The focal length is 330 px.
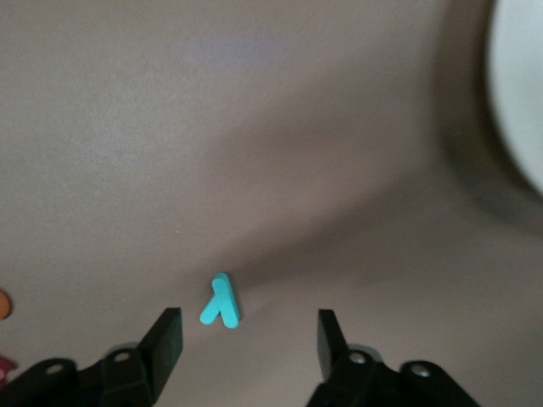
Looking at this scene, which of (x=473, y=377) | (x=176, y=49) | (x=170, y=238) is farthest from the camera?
(x=473, y=377)

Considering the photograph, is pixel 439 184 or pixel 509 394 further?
pixel 509 394

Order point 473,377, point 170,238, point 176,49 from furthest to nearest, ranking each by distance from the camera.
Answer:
point 473,377
point 170,238
point 176,49

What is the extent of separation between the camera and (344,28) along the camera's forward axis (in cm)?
17.2

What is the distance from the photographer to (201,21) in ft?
0.562

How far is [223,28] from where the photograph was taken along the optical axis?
0.565 ft

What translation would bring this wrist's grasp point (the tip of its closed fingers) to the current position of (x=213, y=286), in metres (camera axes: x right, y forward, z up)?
(-0.026, 0.036, 0.010)

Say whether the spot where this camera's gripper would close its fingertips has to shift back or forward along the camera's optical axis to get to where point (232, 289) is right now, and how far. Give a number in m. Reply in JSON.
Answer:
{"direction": "forward", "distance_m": 0.045}

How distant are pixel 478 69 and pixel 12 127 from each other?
0.260 m

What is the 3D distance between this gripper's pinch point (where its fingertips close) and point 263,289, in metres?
0.045

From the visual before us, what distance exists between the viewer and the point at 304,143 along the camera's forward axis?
18.6cm

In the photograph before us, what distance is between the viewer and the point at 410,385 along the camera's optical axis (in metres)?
0.099

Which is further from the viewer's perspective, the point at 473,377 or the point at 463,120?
the point at 473,377

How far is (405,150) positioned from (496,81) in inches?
2.11

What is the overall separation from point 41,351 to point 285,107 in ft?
0.746

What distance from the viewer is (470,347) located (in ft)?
0.719

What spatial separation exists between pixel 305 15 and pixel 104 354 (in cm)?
24.4

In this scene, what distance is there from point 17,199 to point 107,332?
10.0cm

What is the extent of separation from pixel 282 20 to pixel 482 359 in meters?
0.249

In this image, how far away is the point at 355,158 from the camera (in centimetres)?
18.8

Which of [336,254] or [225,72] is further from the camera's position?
[336,254]

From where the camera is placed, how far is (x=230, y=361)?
0.728 feet

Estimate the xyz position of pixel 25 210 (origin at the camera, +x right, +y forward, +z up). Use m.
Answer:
(-0.150, 0.196, -0.004)

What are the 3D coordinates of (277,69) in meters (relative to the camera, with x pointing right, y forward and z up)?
(0.002, 0.177, 0.073)

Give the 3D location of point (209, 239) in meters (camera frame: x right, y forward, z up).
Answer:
(-0.039, 0.201, -0.021)

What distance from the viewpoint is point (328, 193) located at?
193 mm

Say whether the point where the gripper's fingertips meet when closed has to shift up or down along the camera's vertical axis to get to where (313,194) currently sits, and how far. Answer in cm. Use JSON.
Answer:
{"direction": "up", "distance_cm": 6.6}
